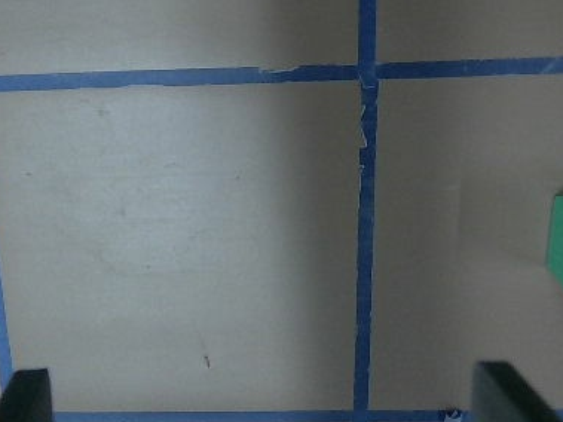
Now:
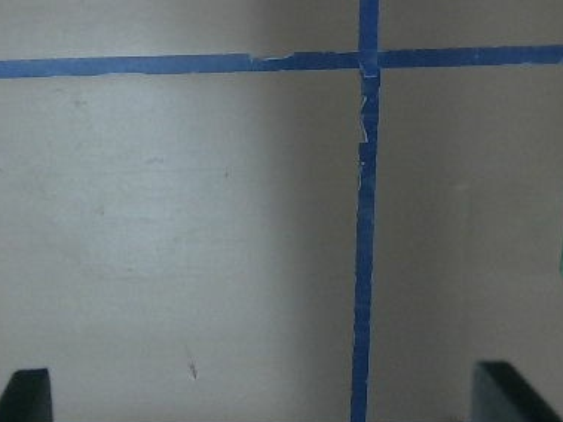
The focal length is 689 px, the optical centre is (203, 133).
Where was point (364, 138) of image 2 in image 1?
[364, 144]
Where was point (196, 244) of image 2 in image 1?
[210, 242]
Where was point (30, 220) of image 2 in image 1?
[56, 221]
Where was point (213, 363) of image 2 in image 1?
[225, 353]
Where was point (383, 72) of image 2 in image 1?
[381, 82]
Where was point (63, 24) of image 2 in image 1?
[88, 41]
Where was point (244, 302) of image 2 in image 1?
[254, 296]
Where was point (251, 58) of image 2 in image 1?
[260, 71]
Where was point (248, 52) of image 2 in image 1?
[258, 65]
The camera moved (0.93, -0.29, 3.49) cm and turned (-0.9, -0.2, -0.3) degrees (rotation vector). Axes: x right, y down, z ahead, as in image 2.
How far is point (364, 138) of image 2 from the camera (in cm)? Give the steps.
Same point in image 1: (364, 144)
Lens distortion: small
Without the rotation = (364, 144) rotated by (0.9, 0.2, 0.3) degrees = (366, 134)
Shift in y = 134 - 138 = -4 px, too small to triangulate
Depth by eye ≈ 37.8 cm
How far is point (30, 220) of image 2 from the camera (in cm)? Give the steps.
Same point in image 1: (56, 221)
Lens distortion: small
Without the rotation = (56, 221) rotated by (0.9, 0.2, 0.3) degrees = (58, 209)
Shift in x = 58 - 30 = 28 px
Pixels from centre = 58 - 203 = -145 px
Depth = (focal length × move right - pixels from centre × move ahead) / shift = (689 × 0.93 - (-145) × 3.49) / 28 = (640.77 - (-506.05)) / 28 = 1146.82 / 28 = 41.0 cm
